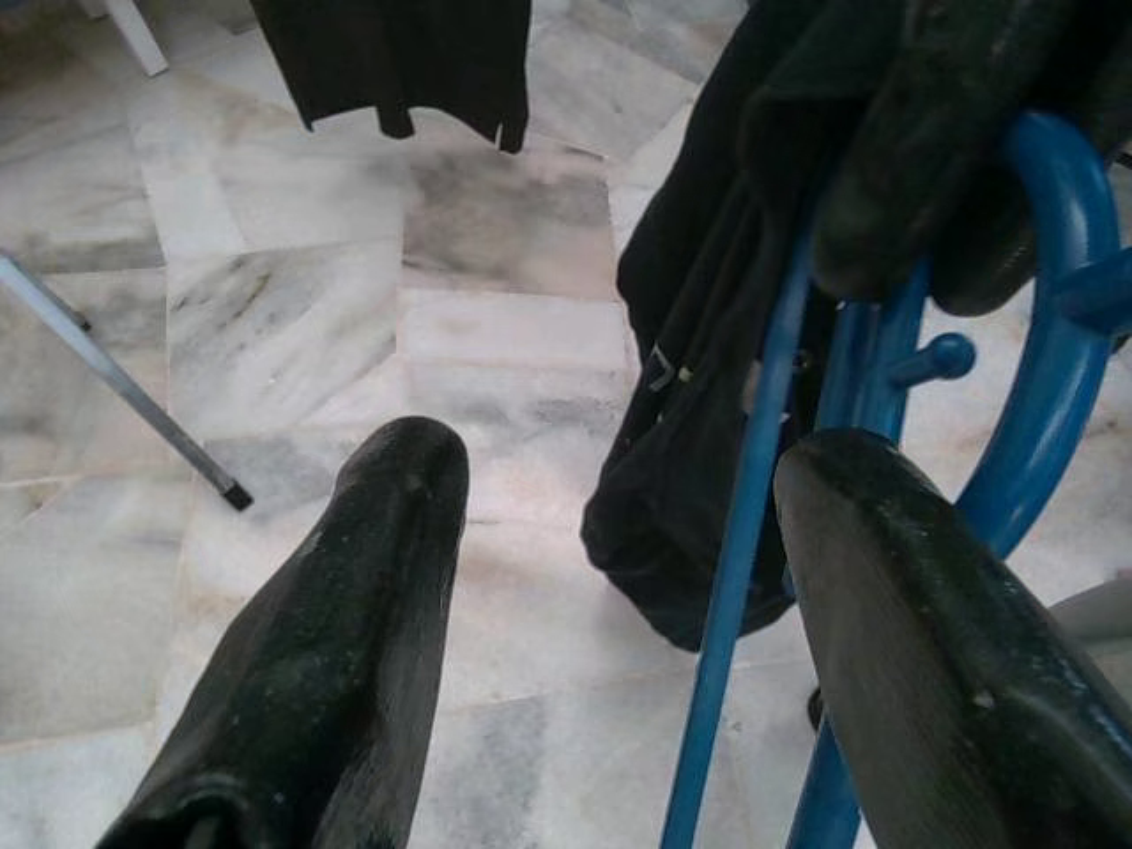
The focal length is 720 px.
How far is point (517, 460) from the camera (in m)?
0.866
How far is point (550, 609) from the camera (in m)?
0.779
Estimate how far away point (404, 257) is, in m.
1.015
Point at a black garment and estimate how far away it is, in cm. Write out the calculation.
Position in the image: (351, 53)
Opposite edges: (283, 76), (524, 76)
Size in the image = 524 - 283 = 241 px
Real size ~ 30.2 cm
Depth = focal length * real size / size in the image = 720 * 30.2 / 241 = 90.2 cm
